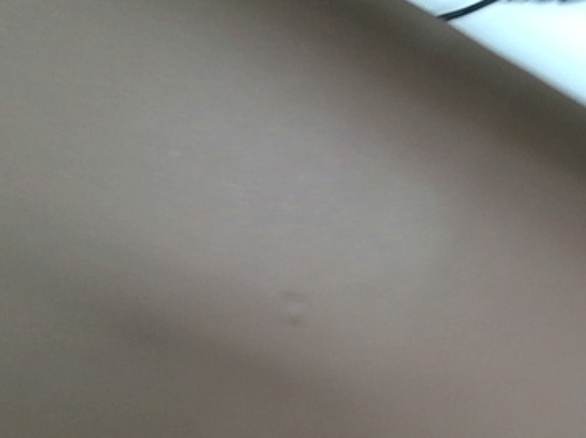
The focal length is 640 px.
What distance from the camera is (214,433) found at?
1.769ft

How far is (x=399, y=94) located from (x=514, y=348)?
25.1cm

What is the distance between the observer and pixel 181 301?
54.1 cm

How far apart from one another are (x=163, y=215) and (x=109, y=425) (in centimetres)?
17.8

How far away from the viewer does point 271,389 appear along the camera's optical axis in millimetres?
542

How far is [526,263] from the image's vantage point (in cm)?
55.5

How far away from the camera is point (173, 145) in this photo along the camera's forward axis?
0.545 metres

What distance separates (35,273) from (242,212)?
170 mm

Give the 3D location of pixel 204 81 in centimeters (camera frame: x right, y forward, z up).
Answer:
(-7.1, 54.8, 11.3)

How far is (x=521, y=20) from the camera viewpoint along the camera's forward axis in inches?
22.08

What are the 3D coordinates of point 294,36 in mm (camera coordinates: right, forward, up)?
(3, 552, 153)

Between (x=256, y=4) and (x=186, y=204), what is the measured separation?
177 millimetres

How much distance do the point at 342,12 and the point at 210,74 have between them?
0.405ft

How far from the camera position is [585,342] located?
55.6 cm

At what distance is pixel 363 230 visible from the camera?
55.0cm

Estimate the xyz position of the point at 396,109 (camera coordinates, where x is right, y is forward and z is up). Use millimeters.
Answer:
(91, 554, 95)

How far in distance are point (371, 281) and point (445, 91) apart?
0.180 meters

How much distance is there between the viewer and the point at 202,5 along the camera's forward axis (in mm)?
549
